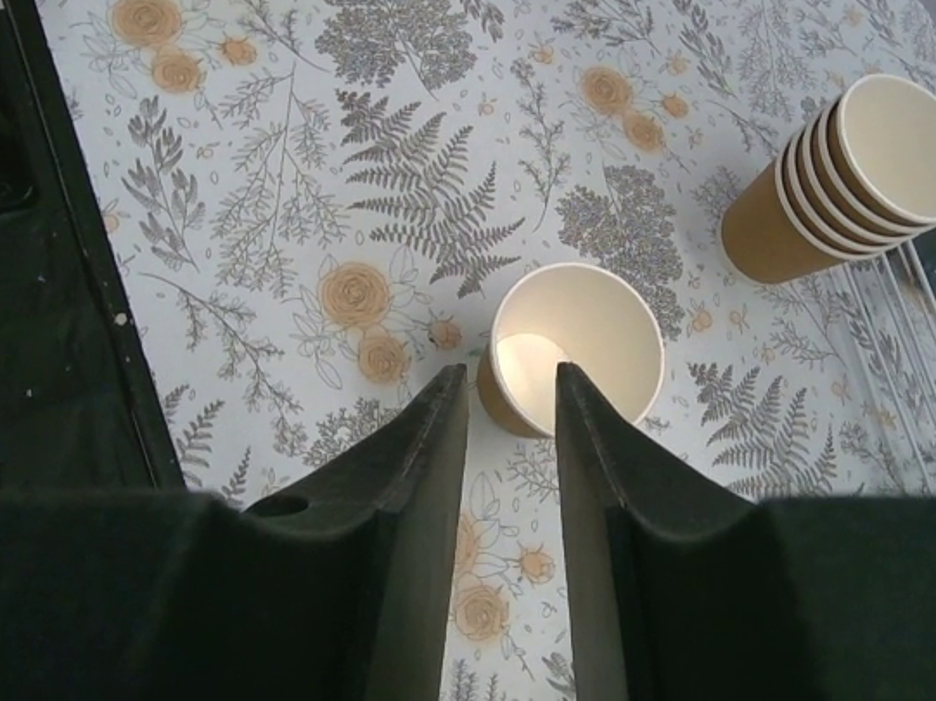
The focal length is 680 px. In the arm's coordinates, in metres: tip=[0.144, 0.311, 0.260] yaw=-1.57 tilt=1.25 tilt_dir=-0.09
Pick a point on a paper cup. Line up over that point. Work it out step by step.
Paper cup: pixel (902, 151)
Going straight down, the gripper lands at: (395, 484)
Offset right in the picture ≈ 0.240 m
Offset up in the picture ≈ 0.164 m
Picture right, in the arm's axes = (cos(yaw), sin(yaw)) = (cos(-1.57), sin(-1.57)) = (0.001, -1.000)
Picture up, in the arm's axes = (-sin(yaw), cos(yaw)) = (1.000, 0.001)
Move = offset right × picture right + offset up × picture up = 0.240 × (0.001, -1.000) + 0.164 × (1.000, 0.001) = (0.164, -0.240) m
New position = tip + move = (0.144, 0.311) + (0.164, -0.240) = (0.308, 0.071) m
Length of the move = √(0.164² + (-0.240)²) = 0.291 m
Already lined up (within 0.02 m)? 0.291 ≥ 0.02, so no
